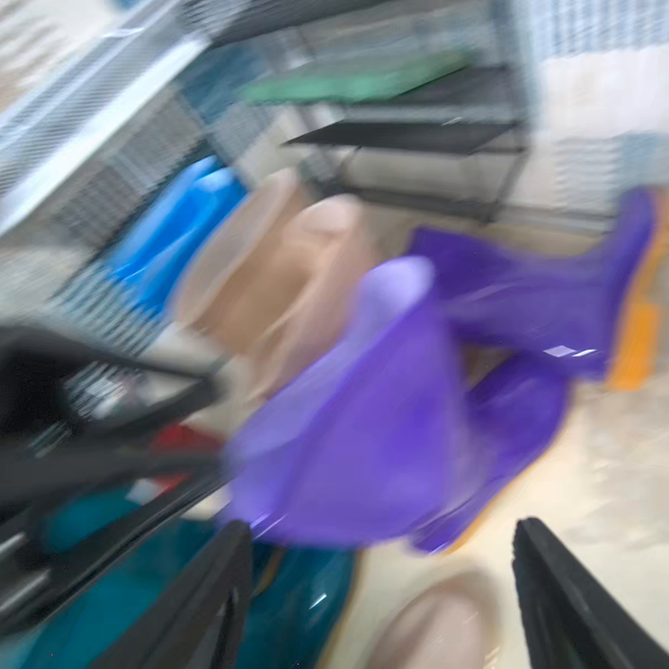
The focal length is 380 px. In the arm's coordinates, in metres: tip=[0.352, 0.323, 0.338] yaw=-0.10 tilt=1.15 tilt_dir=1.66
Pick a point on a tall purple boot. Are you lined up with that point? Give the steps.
Tall purple boot: at (335, 433)
Going straight down, the gripper lands at: (526, 612)
Error right in the image ≈ -0.061 m
Error up in the image ≈ 0.065 m
Image right, in the arm's axes = (cos(yaw), sin(yaw)) = (cos(-0.10), sin(-0.10)) = (0.995, -0.100)
Image up, in the arm's axes = (-sin(yaw), cos(yaw)) = (0.100, 0.995)
Move = error right × image right + error up × image up = -0.061 × (0.995, -0.100) + 0.065 × (0.100, 0.995) = (-0.054, 0.071) m
Goal = tip + move = (0.352, 0.323) + (-0.054, 0.071) = (0.298, 0.394) m
Distance to move = √((-0.054)² + 0.071²) = 0.089 m
Lined up (within 0.02 m)? 0.089 ≥ 0.02, so no
